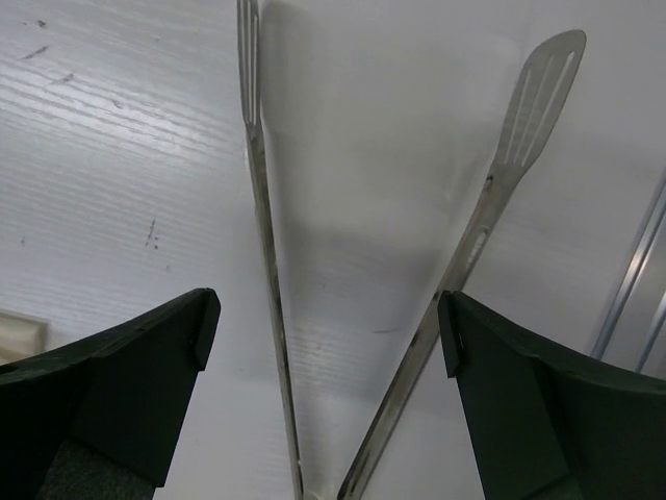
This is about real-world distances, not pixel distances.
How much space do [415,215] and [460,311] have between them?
0.074 meters

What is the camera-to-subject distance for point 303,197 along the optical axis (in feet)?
0.621

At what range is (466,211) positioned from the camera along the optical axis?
0.199m

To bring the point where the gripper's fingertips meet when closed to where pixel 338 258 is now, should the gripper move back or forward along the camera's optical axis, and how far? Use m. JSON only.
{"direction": "forward", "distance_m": 0.049}

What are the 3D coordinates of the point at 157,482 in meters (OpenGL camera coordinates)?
(-0.050, -0.064, -0.110)

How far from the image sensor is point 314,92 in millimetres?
179

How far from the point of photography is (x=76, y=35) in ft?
0.544

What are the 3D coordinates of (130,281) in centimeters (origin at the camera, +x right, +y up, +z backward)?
(-10.0, -1.6, -19.1)

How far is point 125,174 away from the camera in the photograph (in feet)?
0.590

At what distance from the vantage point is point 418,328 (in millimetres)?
210

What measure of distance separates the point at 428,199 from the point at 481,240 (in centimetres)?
3.5

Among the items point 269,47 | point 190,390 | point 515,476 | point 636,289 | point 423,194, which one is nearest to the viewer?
point 515,476

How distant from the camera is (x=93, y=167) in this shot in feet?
0.583

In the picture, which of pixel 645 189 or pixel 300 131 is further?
pixel 645 189

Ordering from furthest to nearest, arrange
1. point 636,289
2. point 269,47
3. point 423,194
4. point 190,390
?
point 636,289 > point 423,194 > point 269,47 > point 190,390

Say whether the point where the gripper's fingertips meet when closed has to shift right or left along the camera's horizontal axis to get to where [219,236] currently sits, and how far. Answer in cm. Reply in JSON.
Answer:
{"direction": "left", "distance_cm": 5.1}

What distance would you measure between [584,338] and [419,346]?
93 millimetres

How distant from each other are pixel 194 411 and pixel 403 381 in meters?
0.110

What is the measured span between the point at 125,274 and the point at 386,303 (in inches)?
4.94

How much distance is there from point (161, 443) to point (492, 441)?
8.9 centimetres

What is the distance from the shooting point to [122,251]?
187mm

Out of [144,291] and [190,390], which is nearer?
[190,390]

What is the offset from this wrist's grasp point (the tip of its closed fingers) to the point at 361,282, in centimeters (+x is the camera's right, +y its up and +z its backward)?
(1.5, 0.1, -5.2)

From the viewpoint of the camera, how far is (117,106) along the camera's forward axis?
173 millimetres

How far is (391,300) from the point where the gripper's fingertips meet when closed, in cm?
6.4

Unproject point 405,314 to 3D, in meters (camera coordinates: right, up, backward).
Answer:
(0.032, -0.034, -0.208)

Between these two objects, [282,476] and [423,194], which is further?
[282,476]
